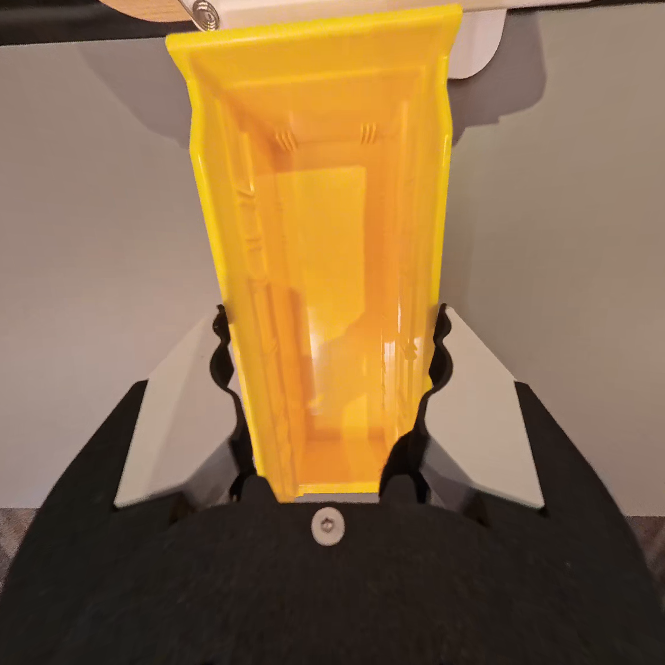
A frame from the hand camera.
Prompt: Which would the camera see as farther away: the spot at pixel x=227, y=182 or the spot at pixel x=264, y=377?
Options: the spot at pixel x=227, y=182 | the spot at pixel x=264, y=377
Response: the spot at pixel x=264, y=377

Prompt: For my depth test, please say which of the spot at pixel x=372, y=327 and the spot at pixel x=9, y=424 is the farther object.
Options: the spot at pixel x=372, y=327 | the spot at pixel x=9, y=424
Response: the spot at pixel x=9, y=424

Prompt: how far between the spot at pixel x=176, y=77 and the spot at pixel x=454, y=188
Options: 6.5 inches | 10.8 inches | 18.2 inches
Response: 10.8 inches

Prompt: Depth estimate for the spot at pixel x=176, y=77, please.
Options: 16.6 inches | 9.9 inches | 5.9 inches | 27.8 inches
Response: 9.9 inches

